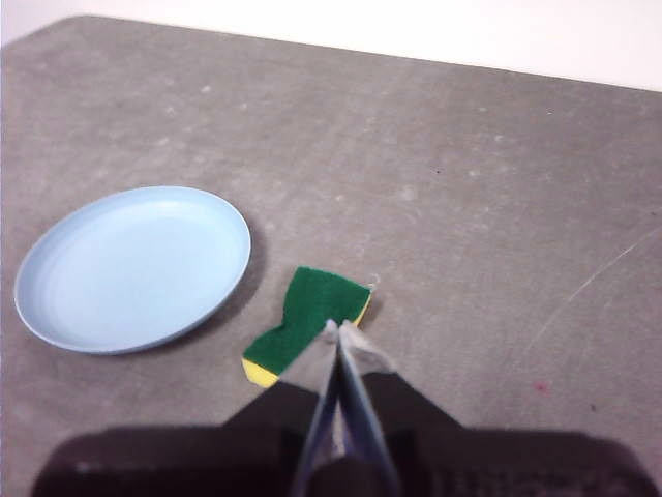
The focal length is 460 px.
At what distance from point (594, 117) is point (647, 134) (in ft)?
0.215

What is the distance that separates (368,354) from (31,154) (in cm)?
61.8

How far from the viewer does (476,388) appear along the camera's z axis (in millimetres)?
354

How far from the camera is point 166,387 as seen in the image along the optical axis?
35.7cm

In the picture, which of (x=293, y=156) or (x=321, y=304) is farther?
(x=293, y=156)

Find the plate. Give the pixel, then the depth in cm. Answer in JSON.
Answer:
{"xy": [136, 266], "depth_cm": 43.5}

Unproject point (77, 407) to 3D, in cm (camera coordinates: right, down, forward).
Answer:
(-19.4, 11.9, 34.7)

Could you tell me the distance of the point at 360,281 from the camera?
0.429 m

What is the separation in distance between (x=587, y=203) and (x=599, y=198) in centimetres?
1.8

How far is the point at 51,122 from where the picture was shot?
623 mm

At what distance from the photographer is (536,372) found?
362 millimetres

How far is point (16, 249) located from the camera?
461 millimetres

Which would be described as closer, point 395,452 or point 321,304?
point 395,452

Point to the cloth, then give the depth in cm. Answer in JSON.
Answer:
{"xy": [305, 319], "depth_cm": 36.0}

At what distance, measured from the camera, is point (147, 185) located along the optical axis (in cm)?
53.0

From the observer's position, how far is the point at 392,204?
503 millimetres

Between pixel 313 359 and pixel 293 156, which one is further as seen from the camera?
pixel 293 156

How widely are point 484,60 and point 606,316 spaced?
473 millimetres

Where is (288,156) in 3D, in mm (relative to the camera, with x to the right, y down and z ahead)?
(-62, -110, 566)
